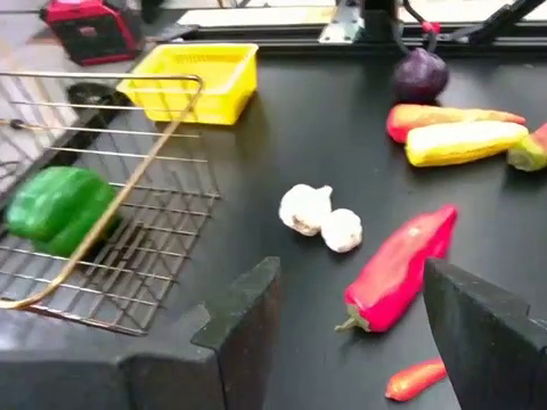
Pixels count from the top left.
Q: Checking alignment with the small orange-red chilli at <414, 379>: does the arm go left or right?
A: right
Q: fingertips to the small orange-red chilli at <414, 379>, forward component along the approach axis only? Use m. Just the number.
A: 0.094
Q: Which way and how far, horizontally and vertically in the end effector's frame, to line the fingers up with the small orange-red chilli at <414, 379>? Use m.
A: 0.052 to the right, then 0.134 down
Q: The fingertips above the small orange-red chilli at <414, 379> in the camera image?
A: yes
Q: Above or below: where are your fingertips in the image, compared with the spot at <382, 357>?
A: above
